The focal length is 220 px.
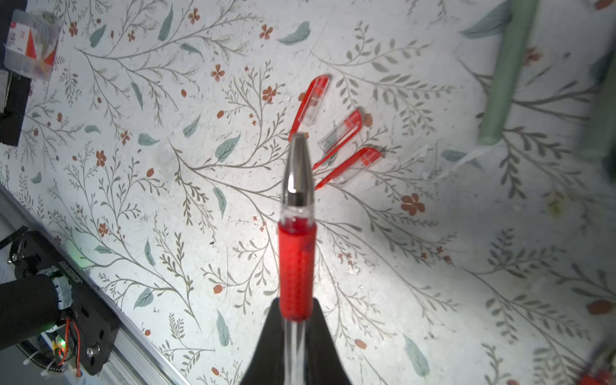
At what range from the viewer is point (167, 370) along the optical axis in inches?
8.49

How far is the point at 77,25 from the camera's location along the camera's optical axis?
26.8cm

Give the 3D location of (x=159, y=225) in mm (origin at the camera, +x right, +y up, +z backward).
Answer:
(-142, -34, -220)

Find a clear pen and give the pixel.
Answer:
(296, 252)

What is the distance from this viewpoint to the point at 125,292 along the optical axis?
236mm

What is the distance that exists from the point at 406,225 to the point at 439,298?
47 millimetres

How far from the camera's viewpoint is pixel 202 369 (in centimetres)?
20.1

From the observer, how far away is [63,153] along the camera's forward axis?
0.275 metres

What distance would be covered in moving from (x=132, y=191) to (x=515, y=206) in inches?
12.77

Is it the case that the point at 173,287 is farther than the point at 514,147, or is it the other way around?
the point at 173,287

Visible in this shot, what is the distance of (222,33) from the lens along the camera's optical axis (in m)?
0.196

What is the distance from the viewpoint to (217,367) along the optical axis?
19.6 centimetres

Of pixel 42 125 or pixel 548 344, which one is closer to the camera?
pixel 548 344

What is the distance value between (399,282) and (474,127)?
105mm

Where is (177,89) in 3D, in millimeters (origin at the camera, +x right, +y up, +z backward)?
(-119, 91, -213)

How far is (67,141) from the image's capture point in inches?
10.75

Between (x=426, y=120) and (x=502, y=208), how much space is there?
67 millimetres
